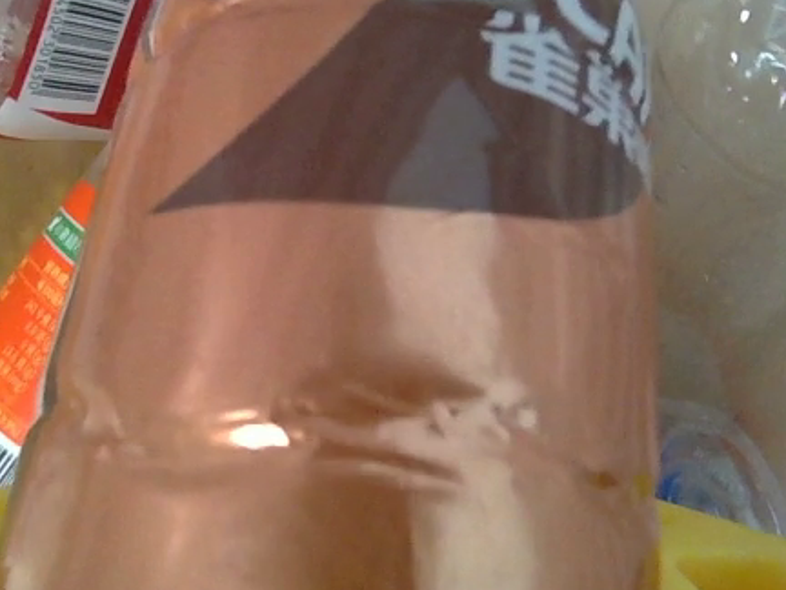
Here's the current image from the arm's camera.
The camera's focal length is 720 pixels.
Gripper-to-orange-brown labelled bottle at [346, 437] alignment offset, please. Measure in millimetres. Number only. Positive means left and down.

[-2, -37]

